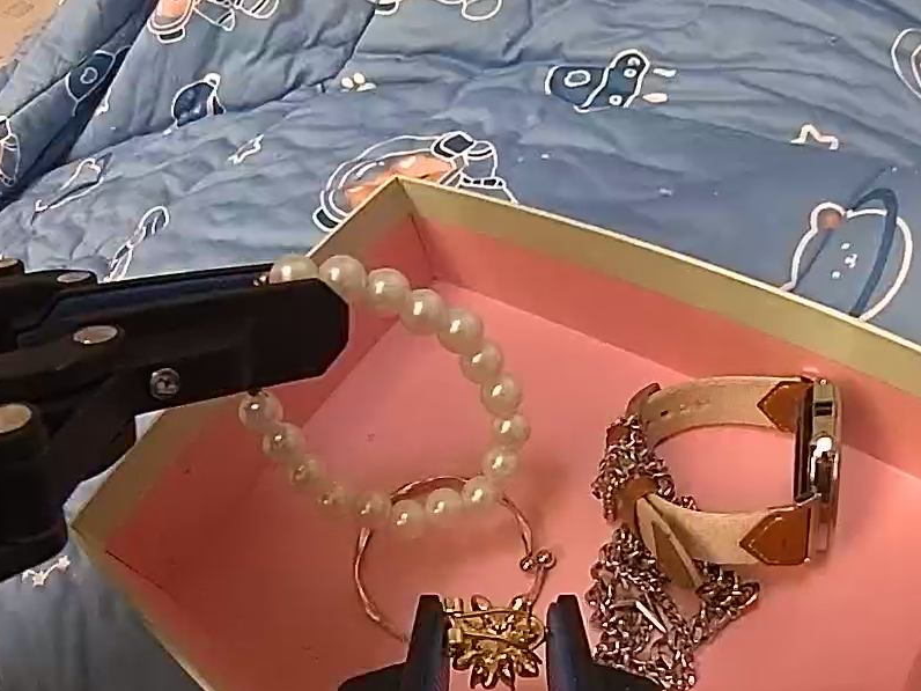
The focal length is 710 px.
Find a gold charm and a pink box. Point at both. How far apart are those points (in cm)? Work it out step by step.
Gold charm: pixel (492, 644), depth: about 11.6 cm
Pink box: pixel (832, 685), depth: about 14.9 cm
Difference across the image: about 8.5 cm
Depth difference = 14.9 - 11.6 = 3.3 cm
Distance = sqrt(difference across the image^2 + depth difference^2) = sqrt(8.5^2 + 3.3^2) = 9.1 cm
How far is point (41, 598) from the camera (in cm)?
20.9
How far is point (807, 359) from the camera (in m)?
0.166
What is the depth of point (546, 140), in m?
0.284
